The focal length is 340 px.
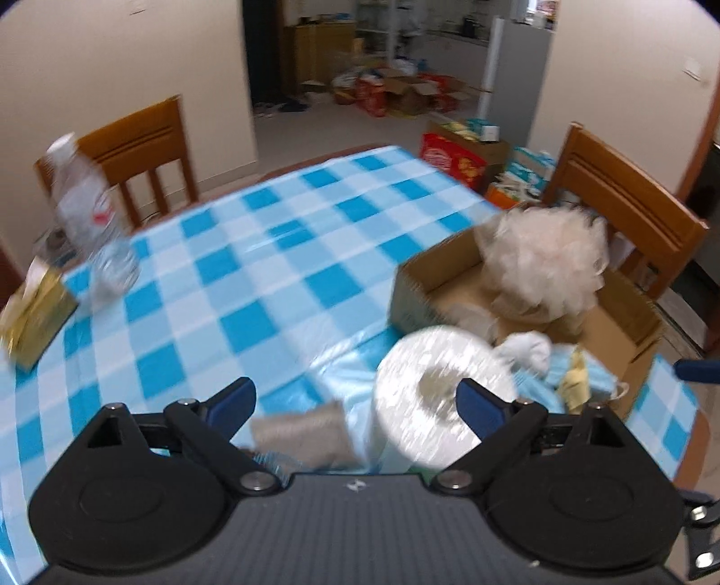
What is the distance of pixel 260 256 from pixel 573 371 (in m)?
0.374

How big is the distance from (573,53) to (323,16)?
2.821 m

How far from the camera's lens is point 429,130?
1.759 meters

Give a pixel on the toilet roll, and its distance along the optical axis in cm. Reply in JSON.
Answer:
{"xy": [431, 397], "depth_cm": 19.9}

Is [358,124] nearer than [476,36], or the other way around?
[358,124]

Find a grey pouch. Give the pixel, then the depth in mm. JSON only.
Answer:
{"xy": [306, 431], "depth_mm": 248}

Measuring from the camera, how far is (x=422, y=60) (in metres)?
3.498

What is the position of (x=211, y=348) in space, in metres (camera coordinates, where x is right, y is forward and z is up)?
(-0.152, 0.325, -0.049)

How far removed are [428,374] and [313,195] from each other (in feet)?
1.253

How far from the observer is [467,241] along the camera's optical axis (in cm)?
34.4

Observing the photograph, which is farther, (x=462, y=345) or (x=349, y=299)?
(x=349, y=299)

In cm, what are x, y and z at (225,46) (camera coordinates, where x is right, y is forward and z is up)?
(-70.7, 131.6, 137.7)

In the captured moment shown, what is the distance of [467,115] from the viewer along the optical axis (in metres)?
2.871

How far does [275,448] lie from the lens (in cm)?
23.9

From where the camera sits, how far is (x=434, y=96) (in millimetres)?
2765

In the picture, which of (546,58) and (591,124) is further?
(546,58)

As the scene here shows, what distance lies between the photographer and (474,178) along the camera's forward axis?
1558 millimetres

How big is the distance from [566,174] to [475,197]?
30.0 centimetres

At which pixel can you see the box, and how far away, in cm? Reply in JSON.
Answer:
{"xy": [413, 287], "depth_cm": 28.4}

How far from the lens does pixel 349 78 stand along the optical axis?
9.595ft
